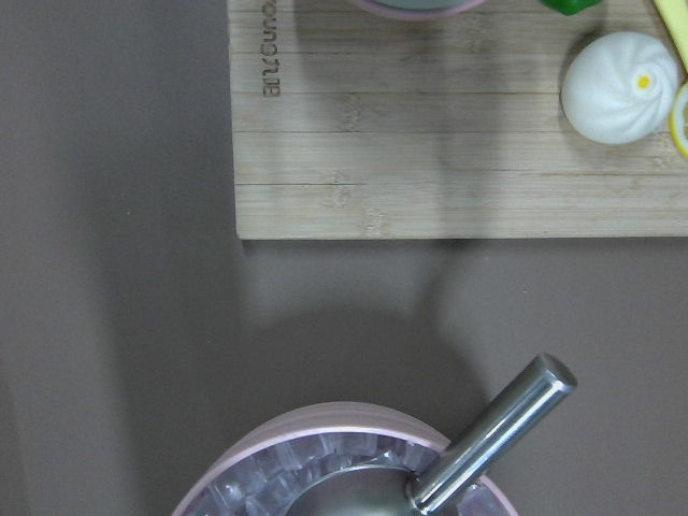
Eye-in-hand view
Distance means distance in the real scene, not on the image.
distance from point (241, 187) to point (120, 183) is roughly 3.1 inches
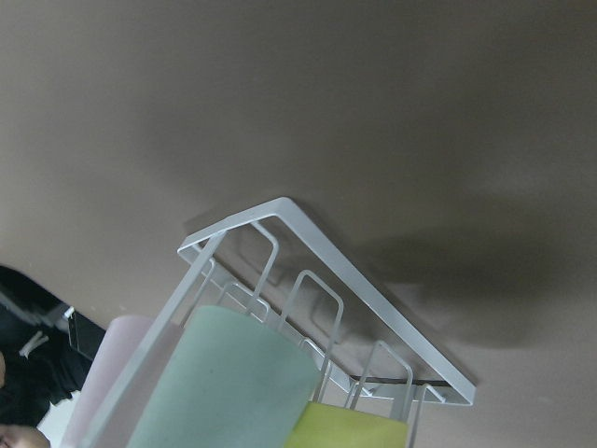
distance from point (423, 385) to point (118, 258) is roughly 12.7 inches
